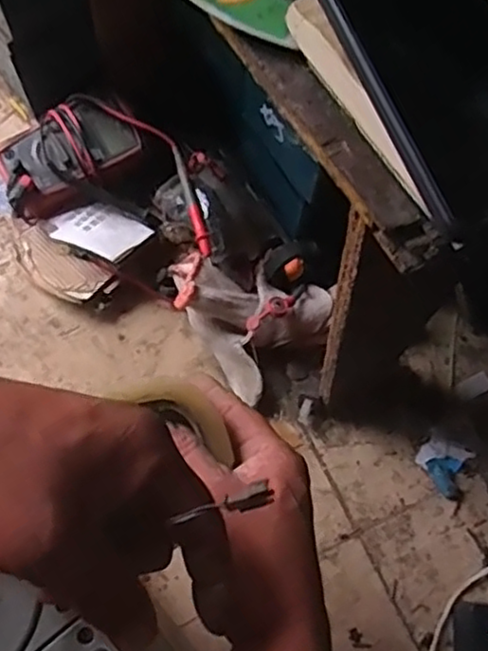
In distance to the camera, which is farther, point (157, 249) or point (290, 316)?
point (157, 249)

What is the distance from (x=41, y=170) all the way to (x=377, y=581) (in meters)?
0.469

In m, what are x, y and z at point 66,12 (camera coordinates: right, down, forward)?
(-0.149, -0.257, 0.595)

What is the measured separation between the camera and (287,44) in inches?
14.80

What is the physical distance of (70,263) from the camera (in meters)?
0.614

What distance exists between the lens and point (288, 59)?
14.93 inches

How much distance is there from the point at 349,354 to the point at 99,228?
0.253 m

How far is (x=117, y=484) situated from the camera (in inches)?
9.63

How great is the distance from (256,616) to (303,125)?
253mm

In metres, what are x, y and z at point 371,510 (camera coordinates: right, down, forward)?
(0.112, 0.163, 0.576)

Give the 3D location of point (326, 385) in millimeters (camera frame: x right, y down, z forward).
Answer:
(68, 51, 555)

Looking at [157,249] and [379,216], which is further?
[157,249]

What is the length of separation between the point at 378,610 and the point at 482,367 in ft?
0.796

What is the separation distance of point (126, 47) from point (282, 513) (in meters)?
0.460

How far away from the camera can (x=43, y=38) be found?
60.9 centimetres

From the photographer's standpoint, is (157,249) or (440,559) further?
(157,249)

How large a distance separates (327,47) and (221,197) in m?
0.269

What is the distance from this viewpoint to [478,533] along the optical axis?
0.575m

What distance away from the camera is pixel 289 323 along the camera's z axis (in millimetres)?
582

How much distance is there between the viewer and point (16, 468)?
0.220 m

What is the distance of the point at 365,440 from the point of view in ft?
1.963

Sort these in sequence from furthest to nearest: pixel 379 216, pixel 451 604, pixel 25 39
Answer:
pixel 25 39 > pixel 451 604 > pixel 379 216

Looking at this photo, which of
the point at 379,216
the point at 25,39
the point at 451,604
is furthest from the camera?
the point at 25,39
